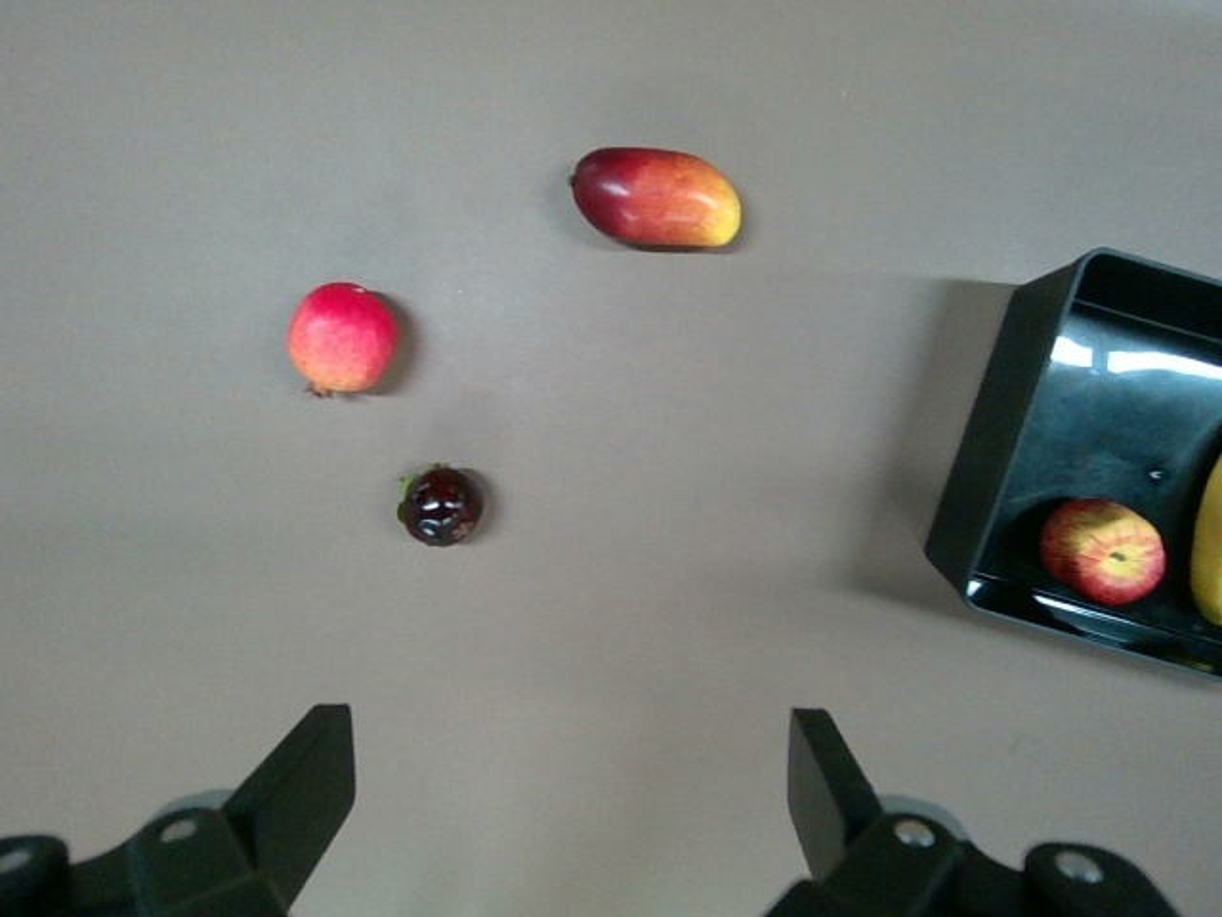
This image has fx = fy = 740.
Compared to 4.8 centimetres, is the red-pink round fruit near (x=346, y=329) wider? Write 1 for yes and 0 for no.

1

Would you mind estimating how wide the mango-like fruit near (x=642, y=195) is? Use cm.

Approx. 6.3 centimetres.

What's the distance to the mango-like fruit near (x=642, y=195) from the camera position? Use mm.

Approx. 502 millimetres.

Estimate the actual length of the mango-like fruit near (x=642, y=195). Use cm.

Approx. 11.6 centimetres.

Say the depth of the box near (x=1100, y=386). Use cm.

Approx. 56.0 centimetres.

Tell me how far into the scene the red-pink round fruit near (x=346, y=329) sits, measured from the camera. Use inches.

Approx. 20.3 inches.

